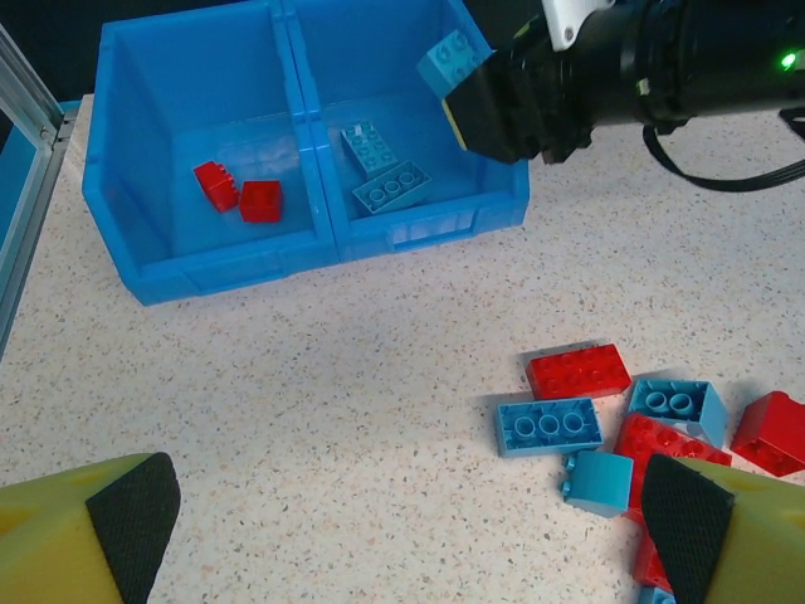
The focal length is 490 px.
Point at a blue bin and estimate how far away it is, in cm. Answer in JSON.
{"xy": [196, 87], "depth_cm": 46.7}
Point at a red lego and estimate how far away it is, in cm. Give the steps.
Position in the image: (770, 437)
Edge pixels: (758, 466), (795, 403)
Size in the image = sqrt((795 - 758)**2 + (466 - 403)**2) = 73 px
Real size ~ 4.7 cm
Distance from the camera = focal length * real size / size in the image = 490 * 4.7 / 73 = 31.5 cm
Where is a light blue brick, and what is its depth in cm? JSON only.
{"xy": [692, 408], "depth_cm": 31.4}
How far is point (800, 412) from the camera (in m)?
0.31
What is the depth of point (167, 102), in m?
0.47
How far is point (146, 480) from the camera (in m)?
0.08
